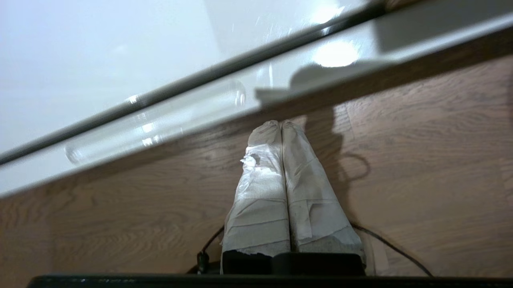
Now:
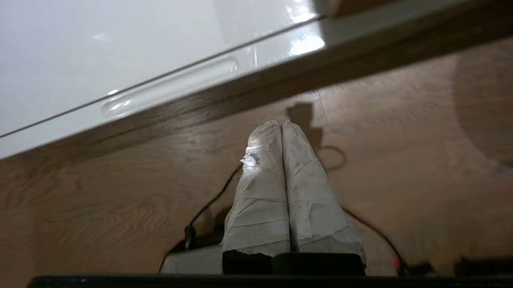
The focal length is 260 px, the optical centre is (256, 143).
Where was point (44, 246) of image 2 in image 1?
[61, 261]
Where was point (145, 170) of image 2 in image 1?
[159, 187]
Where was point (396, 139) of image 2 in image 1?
[436, 156]
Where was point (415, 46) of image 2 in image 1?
[458, 49]
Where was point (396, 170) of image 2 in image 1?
[437, 191]
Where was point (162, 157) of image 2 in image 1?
[176, 173]
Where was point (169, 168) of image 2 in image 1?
[184, 185]
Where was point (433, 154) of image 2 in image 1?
[482, 173]
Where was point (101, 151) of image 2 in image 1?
[115, 166]
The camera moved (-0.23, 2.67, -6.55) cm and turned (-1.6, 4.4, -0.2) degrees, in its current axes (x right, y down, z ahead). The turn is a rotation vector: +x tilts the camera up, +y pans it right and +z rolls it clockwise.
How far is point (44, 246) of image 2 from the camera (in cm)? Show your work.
In image 1: (61, 261)
Lens distortion: small
Corrected for the turn = (61, 261) rotated by (1.6, -4.4, 0.2) degrees = (30, 259)
Disparity in x = 30 - 44 = -14 px
Pixels from centre = 30 - 256 = -226 px
Depth = (focal length · move right - pixels from centre · move ahead) / disparity = (260 · (-0.23) - (-226) · (-6.55)) / (-14) = (-59.8 - 1480.3) / (-14) = -1540.1 / (-14) = 110.0 cm
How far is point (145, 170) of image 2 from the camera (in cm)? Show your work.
In image 1: (159, 187)
Lens distortion: small
Corrected for the turn = (159, 187) rotated by (1.6, -4.4, 0.2) degrees = (136, 180)
Disparity in y = 180 - 170 = 10 px
Pixels from centre = 180 - 143 = 37 px
Depth = (focal length · move down - pixels from centre · move ahead) / disparity = (260 · 2.67 - 37 · (-6.55)) / 10 = (694.2 - (-242.35)) / 10 = 936.55 / 10 = 93.7 cm
